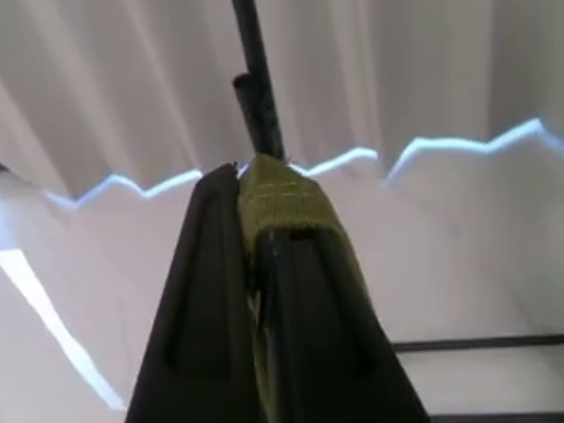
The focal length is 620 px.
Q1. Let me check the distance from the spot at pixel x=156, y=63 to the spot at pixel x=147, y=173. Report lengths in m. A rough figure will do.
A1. 0.4 m

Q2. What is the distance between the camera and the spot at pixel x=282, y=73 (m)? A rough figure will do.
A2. 1.3 m

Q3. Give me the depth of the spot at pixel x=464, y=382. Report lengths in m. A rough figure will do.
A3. 1.2 m

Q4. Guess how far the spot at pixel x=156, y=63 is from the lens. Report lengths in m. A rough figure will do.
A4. 1.3 m

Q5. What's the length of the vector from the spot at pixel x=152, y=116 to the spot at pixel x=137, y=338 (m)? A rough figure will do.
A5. 0.5 m

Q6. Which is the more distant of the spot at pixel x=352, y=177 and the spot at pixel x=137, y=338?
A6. the spot at pixel x=352, y=177

